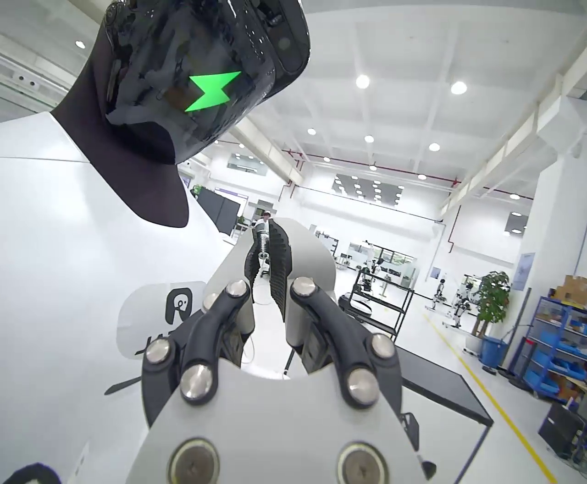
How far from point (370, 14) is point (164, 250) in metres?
5.27

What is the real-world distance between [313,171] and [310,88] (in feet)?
8.27

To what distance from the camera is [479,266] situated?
583.1cm

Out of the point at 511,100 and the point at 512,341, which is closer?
the point at 512,341

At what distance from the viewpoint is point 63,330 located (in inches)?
5.44

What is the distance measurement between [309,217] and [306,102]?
319.8cm

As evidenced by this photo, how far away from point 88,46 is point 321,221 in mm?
7285

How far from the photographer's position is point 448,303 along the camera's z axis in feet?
19.00

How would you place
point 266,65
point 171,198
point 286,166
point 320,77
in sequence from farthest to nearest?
point 286,166, point 320,77, point 171,198, point 266,65

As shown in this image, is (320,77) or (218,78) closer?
(218,78)

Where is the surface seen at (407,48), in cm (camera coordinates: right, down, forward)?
(231.4, -342.7, 380.1)

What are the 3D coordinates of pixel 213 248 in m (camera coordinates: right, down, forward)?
(-0.090, 0.018, 0.285)

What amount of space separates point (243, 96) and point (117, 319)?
0.780 feet

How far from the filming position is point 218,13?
172mm

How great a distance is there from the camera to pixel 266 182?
6.98 m

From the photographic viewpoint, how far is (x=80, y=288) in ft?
0.48

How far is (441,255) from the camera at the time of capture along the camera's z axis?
6.20m

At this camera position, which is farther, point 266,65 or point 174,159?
point 174,159

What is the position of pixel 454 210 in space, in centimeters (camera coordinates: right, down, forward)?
(509.8, -72.0, 630.1)

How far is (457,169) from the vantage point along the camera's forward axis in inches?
238.92

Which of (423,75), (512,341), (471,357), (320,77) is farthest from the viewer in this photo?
(320,77)

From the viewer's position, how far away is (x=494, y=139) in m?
4.73

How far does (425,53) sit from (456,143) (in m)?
2.53
